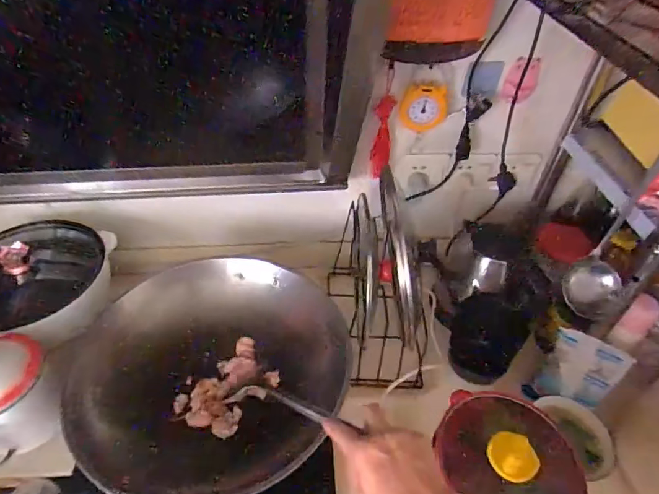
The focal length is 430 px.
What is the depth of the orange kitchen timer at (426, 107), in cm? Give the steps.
Edges: (398, 107), (448, 107)
Physical size ~ 7.8 cm
Apparent size = 448 - 398 = 50 px
Distance from the camera = focal length * physical size / apparent size = 430 * 7.8 / 50 = 67.1 cm
